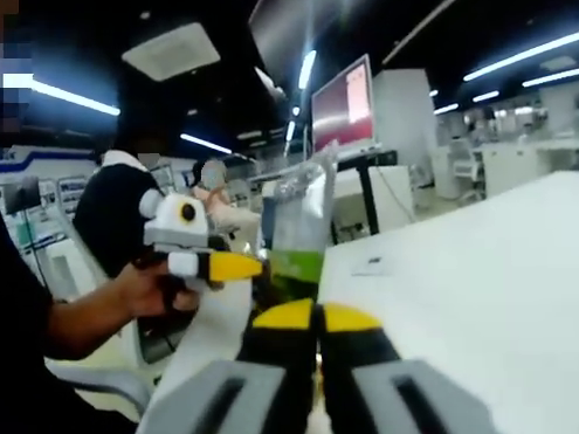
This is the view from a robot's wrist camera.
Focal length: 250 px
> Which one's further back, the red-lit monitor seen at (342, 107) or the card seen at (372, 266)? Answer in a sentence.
The red-lit monitor is further away.
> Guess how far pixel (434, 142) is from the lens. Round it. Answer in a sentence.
It's roughly 130 inches from the lens.
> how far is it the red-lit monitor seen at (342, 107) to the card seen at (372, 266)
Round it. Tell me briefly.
Looks like 19 inches.
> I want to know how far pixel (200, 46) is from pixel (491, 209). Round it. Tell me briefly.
Just about 117 inches.
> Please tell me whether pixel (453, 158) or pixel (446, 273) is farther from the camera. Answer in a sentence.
Pixel (453, 158) lies farther out.
